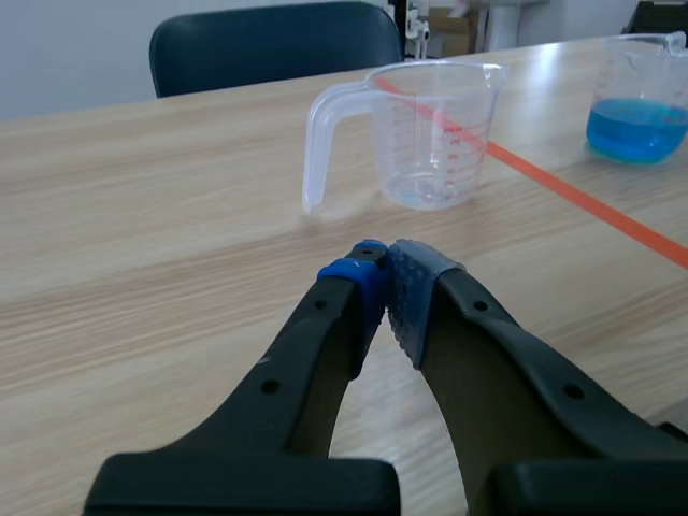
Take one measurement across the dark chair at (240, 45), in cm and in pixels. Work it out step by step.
True span ≈ 43.4 cm
Opposite edges: (149, 59), (394, 24)
Apparent span = √((394 − 149)² + (59 − 24)²) = 247 px
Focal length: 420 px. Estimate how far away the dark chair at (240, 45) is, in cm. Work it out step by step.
Distance = focal length × true span ÷ apparent span = 420 × 43.4 ÷ 247 = 73.8 cm
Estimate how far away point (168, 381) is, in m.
0.203
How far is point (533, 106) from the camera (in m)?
0.498
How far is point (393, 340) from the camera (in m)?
0.219
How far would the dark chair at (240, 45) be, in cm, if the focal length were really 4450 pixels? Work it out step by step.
Distance = focal length × true span ÷ apparent span = 4450 × 43.4 ÷ 247 = 781.9 cm
